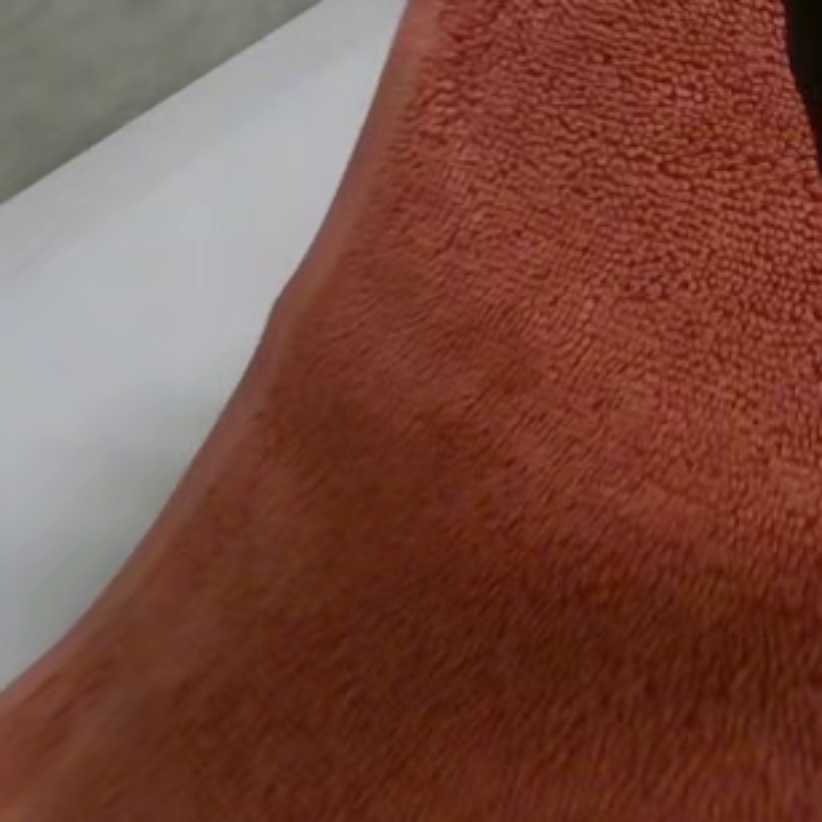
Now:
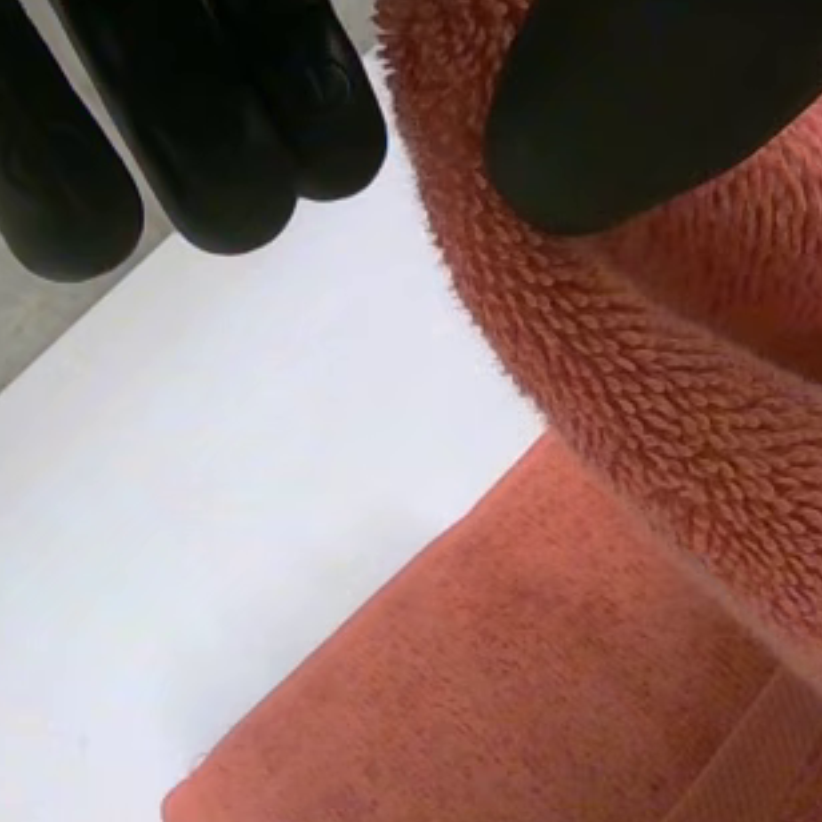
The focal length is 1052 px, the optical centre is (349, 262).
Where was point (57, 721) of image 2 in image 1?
out of view
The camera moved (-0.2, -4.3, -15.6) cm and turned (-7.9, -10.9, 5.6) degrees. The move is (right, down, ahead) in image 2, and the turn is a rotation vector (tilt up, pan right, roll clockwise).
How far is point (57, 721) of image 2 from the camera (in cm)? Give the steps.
Match in image 1: out of view, so can't triangulate
Depth ≈ 37.8 cm
